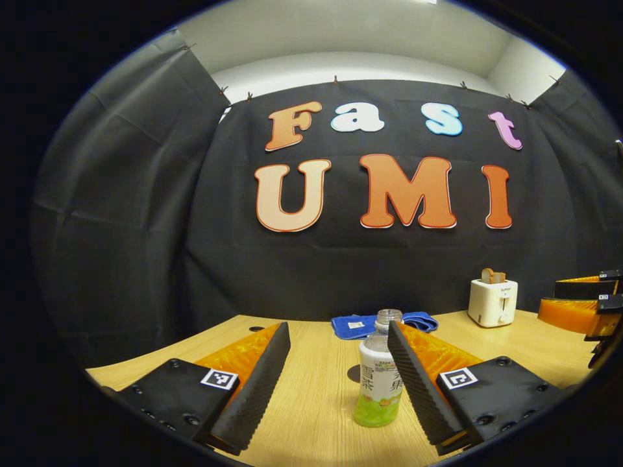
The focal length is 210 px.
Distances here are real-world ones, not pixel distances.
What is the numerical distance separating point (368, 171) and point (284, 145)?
1.292ft

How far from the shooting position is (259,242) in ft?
2.430

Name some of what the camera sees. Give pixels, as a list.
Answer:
- wooden table (311,415)
- clear water bottle (379,379)

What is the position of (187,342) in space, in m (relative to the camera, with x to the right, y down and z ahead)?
(-0.348, 0.322, 0.410)

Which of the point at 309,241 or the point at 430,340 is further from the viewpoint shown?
the point at 309,241

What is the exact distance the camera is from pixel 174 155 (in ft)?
2.268

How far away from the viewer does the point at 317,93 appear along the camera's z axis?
0.840 m

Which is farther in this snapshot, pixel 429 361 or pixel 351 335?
pixel 351 335

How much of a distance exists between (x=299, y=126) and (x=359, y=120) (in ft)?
0.888

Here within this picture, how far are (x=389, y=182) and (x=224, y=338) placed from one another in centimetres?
77.8

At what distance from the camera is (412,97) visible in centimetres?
72.9

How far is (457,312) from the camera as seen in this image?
1.937ft

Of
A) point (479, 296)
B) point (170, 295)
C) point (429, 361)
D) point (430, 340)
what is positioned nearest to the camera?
point (429, 361)

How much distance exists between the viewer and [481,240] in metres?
0.594

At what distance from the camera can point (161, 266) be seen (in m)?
0.607

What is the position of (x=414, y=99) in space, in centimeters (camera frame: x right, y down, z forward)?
(47.6, -76.5, 72.6)

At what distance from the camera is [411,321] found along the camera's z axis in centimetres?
50.9

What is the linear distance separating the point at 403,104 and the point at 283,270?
3.279 feet
